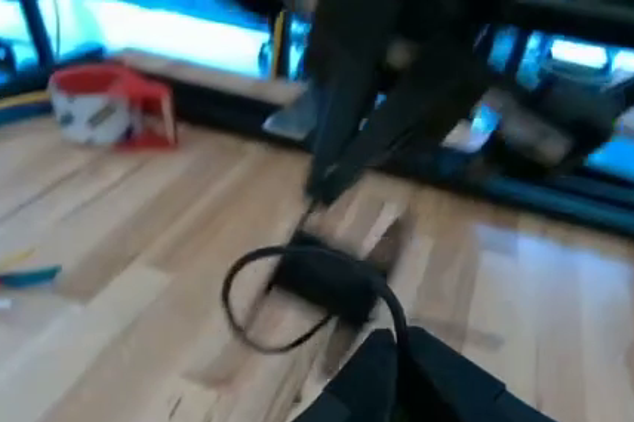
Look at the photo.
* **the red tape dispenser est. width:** 12 cm
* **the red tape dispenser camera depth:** 49 cm
